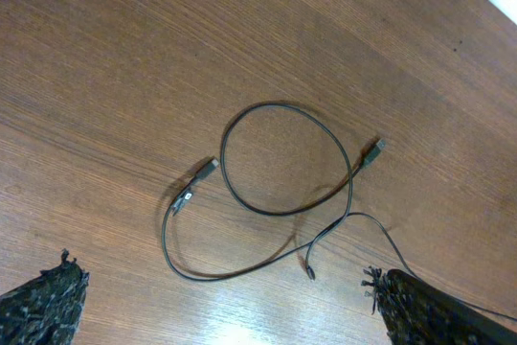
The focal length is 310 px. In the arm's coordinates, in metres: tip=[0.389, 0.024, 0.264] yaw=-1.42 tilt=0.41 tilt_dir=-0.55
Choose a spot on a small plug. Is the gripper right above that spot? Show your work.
Small plug: at (373, 152)
Going straight down, the gripper lands at: (172, 168)
Gap right in the picture ≈ 0.266 m
Gap up in the picture ≈ 0.016 m
Picture right, in the arm's axes = (cos(yaw), sin(yaw)) = (cos(-1.42), sin(-1.42)) = (0.150, -0.989)
Picture up, in the arm's axes = (-sin(yaw), cos(yaw)) = (0.989, 0.150)
Move = gap right * picture right + gap up * picture up = 0.266 * (0.150, -0.989) + 0.016 * (0.989, 0.150) = (0.056, -0.261) m
Goal = tip + move = (0.389, 0.024) + (0.056, -0.261) = (0.445, -0.237) m
Length of the move = sqrt(0.056^2 + (-0.261)^2) = 0.267 m
Lined up (within 0.02 m)? 0.267 >= 0.02, so no
